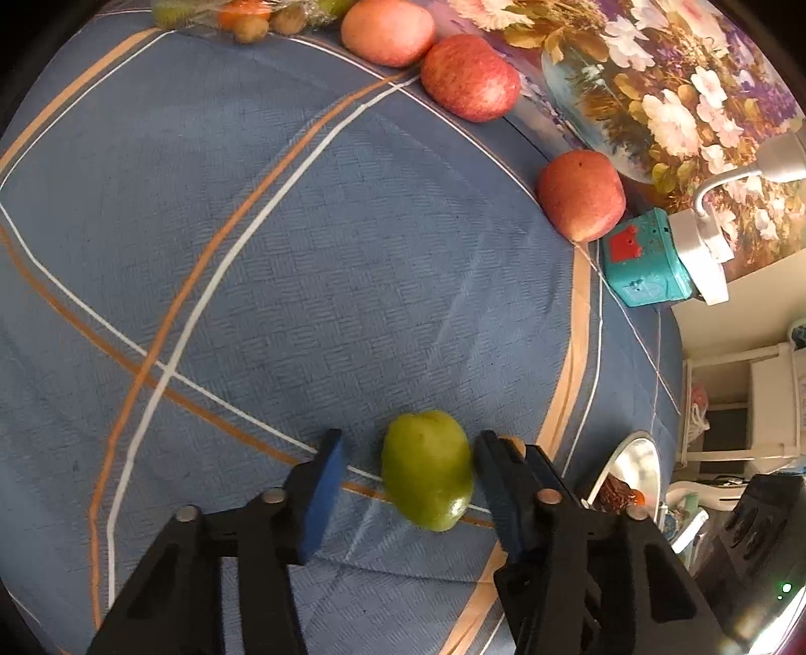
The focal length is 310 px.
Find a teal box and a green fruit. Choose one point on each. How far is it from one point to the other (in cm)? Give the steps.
Teal box: pixel (645, 269), depth: about 21.8 cm
Green fruit: pixel (426, 462), depth: about 10.7 cm
Offset across the image: about 24.5 cm
Depth offset = 21.8 - 10.7 = 11.1 cm
Distance = sqrt(offset across the image^2 + depth offset^2) = sqrt(24.5^2 + 11.1^2) = 26.9 cm
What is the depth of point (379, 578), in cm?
12.0
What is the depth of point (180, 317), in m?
0.096
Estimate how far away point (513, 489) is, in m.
0.085
